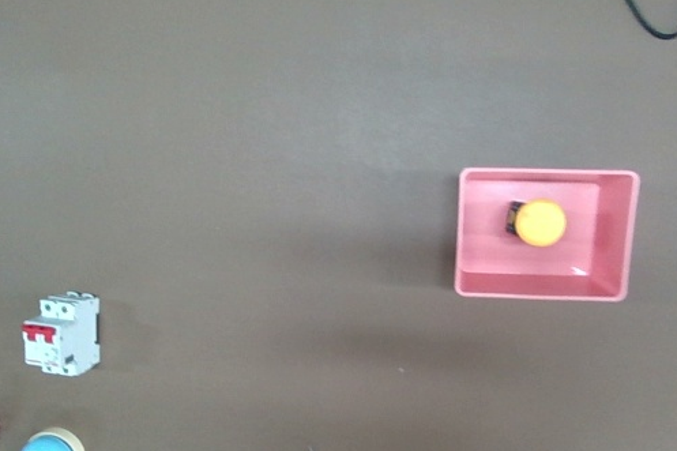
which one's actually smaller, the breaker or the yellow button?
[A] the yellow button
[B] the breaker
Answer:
A
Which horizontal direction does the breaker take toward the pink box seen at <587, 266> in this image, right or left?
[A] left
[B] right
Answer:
B
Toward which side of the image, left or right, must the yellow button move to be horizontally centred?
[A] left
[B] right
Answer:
A
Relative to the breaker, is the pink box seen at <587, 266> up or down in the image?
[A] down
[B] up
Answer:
B
